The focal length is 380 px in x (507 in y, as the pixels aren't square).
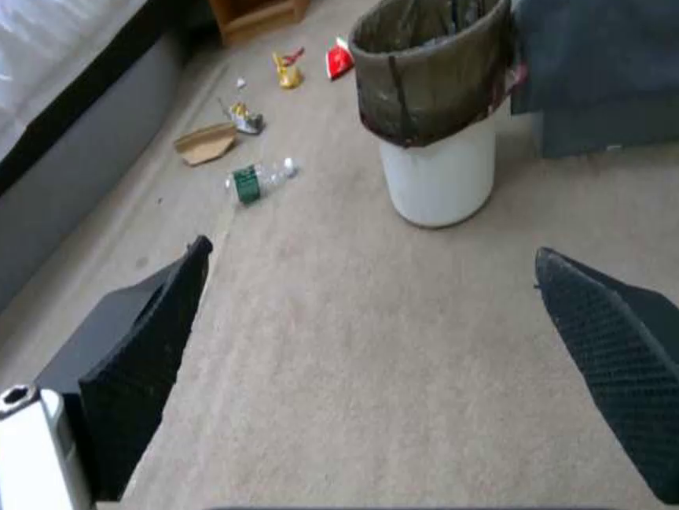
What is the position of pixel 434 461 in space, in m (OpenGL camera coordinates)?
(0.114, -0.185, -0.448)

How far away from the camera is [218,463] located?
0.530 meters

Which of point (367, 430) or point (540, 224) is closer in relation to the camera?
point (367, 430)

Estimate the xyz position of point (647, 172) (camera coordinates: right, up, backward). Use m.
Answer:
(0.525, 0.105, -0.633)

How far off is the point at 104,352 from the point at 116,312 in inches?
0.52

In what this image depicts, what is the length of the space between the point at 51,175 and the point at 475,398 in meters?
1.169

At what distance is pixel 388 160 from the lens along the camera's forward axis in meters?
0.679

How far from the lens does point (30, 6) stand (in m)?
0.967

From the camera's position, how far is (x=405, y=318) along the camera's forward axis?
1.939 feet

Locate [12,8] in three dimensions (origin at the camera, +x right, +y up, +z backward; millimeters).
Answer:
(-792, 448, -926)

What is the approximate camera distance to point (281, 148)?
1.063 metres

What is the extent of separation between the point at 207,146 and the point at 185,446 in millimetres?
770

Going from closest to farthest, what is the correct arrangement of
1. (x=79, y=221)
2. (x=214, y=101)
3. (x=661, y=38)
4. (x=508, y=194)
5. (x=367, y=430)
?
(x=367, y=430)
(x=661, y=38)
(x=508, y=194)
(x=79, y=221)
(x=214, y=101)

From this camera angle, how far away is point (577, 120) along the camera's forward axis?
2.204ft

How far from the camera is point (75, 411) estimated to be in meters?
0.070

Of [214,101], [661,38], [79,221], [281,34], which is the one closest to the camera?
[661,38]

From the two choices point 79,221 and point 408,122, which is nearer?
point 408,122

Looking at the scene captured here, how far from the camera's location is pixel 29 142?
0.987 meters

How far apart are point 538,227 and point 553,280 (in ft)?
1.932

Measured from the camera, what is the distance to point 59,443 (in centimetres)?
6.2

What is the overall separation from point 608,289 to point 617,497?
40.4 cm

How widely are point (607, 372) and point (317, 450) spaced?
1.501 ft

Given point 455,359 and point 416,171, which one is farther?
point 416,171
